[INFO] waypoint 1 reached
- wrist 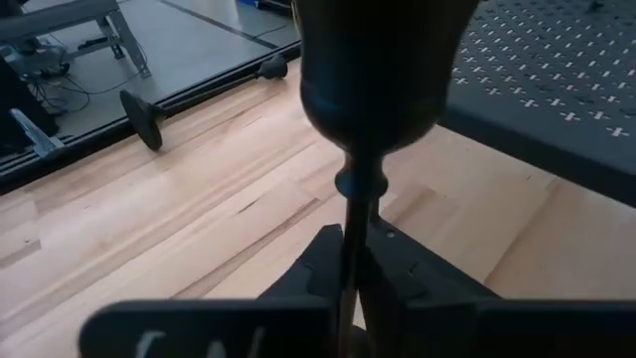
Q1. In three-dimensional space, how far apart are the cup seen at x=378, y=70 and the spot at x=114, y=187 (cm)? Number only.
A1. 34.7

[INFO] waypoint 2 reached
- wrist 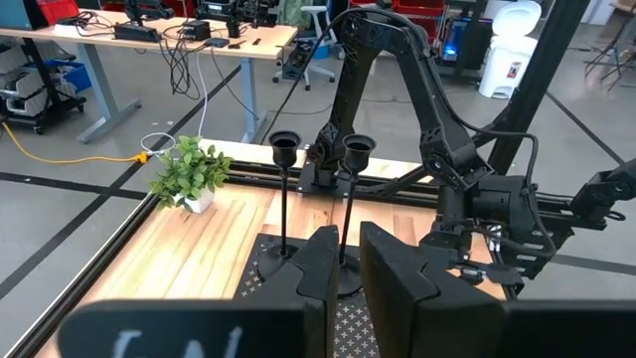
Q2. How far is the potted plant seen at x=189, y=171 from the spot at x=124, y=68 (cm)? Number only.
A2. 400.4

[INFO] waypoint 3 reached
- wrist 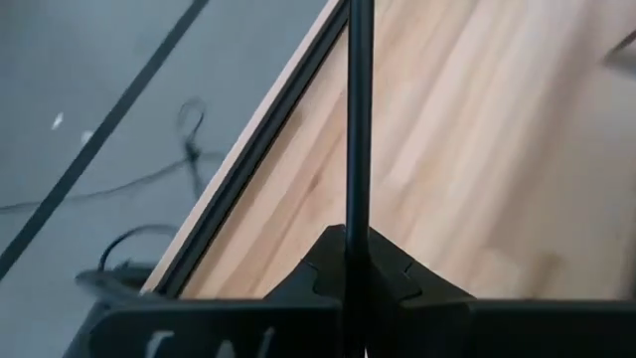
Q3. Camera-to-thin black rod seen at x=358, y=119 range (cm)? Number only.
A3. 8.5

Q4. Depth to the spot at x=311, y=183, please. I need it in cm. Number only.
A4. 36.0

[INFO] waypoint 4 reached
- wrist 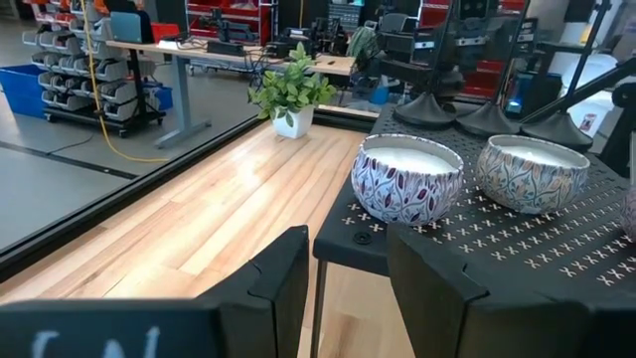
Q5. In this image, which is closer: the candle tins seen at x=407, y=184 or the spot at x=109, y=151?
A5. candle tins seen at x=407, y=184

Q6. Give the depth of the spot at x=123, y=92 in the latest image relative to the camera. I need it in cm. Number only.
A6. 274.3

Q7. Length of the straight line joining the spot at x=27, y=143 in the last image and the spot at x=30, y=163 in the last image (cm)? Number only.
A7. 41.5

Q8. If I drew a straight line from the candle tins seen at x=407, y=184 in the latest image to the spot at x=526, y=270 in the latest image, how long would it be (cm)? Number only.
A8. 7.5

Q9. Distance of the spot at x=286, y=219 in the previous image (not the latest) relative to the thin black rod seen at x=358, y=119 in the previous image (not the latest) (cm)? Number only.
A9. 27.7

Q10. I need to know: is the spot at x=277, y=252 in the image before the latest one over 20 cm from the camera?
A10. yes

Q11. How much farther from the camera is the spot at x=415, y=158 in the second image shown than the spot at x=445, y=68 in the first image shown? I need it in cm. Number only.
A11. 252.8

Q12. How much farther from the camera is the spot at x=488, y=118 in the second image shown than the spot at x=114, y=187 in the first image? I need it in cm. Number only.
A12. 292.6

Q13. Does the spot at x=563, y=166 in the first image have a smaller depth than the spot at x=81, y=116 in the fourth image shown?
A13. yes

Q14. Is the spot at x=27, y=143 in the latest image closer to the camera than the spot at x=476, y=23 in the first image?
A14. no

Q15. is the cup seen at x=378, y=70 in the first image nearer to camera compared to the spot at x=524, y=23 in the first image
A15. yes

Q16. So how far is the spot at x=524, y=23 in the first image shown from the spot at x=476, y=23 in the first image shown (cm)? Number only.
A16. 3.1

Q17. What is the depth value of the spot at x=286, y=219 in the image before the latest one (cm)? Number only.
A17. 35.1

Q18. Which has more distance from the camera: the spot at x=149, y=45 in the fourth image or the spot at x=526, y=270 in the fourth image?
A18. spot at x=149, y=45 in the fourth image

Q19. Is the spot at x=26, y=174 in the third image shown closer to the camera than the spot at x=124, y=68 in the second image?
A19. yes

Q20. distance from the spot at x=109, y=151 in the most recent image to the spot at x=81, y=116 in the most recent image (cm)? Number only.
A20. 65.0

